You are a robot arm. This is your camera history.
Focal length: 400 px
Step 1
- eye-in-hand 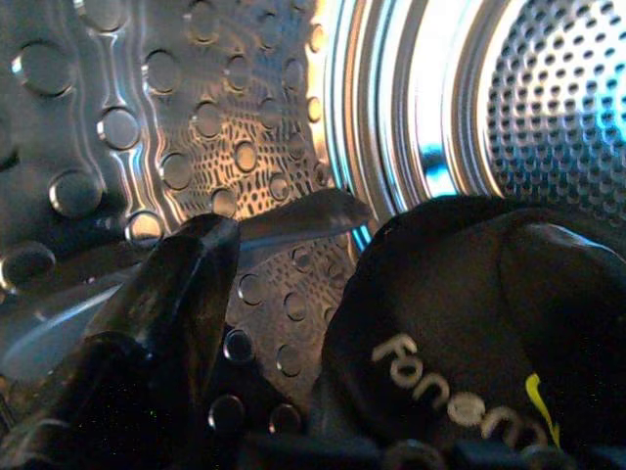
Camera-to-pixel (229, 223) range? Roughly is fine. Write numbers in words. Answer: Ninety-three millimetres.
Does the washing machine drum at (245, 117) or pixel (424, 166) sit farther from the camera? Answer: Pixel (424, 166).
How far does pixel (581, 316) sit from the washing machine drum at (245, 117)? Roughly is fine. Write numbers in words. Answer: Two hundred eighty-nine millimetres.
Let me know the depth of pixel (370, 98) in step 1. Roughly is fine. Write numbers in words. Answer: Three hundred ninety-two millimetres.
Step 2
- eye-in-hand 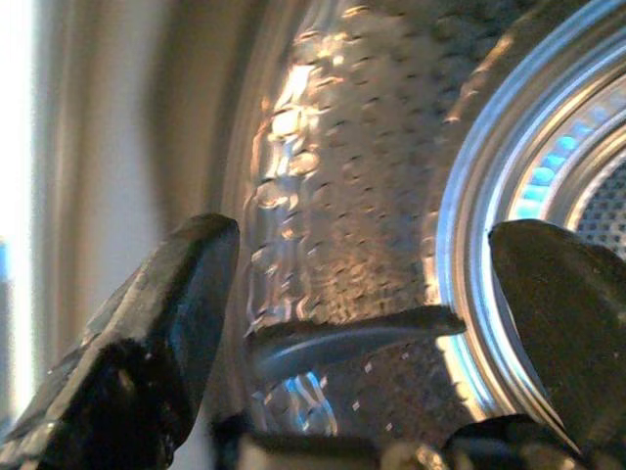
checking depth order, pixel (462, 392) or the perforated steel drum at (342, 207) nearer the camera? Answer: The perforated steel drum at (342, 207).
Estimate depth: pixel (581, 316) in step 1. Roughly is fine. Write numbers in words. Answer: Seventy-three millimetres.
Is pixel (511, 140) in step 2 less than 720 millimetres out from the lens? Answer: Yes.
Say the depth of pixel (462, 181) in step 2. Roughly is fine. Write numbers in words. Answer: Four hundred seventy-four millimetres.
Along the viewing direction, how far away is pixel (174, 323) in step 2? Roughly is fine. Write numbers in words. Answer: Sixty-two millimetres.
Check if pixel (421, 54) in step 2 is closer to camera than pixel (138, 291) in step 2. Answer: No.
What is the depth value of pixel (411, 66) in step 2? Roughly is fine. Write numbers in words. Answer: Three hundred sixty-one millimetres.
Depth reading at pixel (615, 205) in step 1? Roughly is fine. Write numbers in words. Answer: Three hundred fifty-eight millimetres.
